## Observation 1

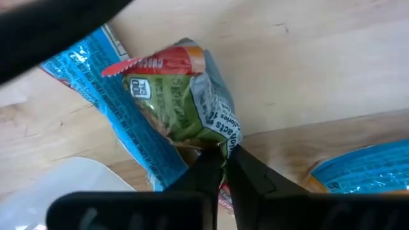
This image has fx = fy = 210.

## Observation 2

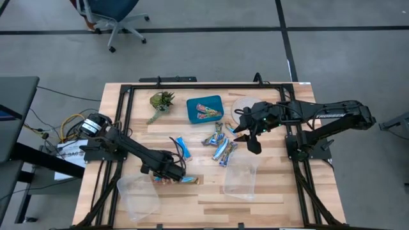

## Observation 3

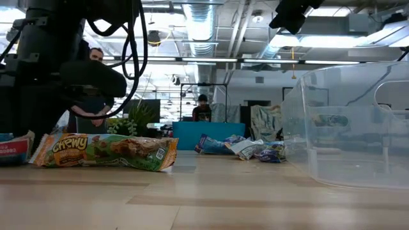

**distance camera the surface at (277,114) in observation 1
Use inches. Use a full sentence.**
The z-distance from the camera to the surface at (277,114) in observation 1 is 4.3 inches.

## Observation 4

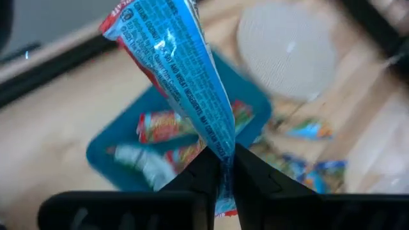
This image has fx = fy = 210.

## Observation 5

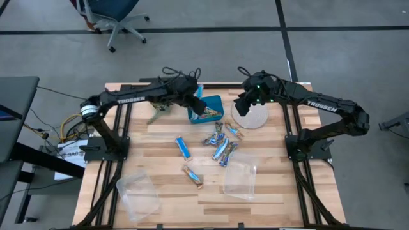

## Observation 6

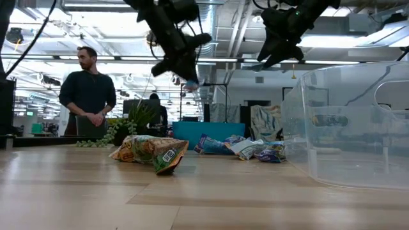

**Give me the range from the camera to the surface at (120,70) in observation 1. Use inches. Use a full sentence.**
Along the camera's viewing axis, the surface at (120,70) in observation 1 is 3.0 inches out.

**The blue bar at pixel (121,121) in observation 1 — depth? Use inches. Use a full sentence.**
The picture puts the blue bar at pixel (121,121) in observation 1 at a depth of 3.5 inches.

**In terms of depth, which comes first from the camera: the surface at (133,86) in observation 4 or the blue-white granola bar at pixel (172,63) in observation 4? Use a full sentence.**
For the surface at (133,86) in observation 4 versus the blue-white granola bar at pixel (172,63) in observation 4, closer to the camera is the blue-white granola bar at pixel (172,63) in observation 4.

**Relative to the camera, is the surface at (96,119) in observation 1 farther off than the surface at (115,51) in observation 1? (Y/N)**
Y

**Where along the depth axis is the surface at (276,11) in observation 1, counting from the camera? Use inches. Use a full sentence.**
From where the picture was taken, the surface at (276,11) in observation 1 is about 3.6 inches away.

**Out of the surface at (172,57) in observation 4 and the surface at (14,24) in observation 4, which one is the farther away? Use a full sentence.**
Seen from the camera, of the surface at (172,57) in observation 4 and the surface at (14,24) in observation 4 the further one is the surface at (14,24) in observation 4.

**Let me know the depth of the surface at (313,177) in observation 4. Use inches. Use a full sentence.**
Seen from the camera, the surface at (313,177) in observation 4 lies at a depth of 11.4 inches.

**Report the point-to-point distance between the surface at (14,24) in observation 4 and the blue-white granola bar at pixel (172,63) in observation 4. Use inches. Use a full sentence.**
distance from the surface at (14,24) in observation 4 to the blue-white granola bar at pixel (172,63) in observation 4 is roughly 12.3 inches

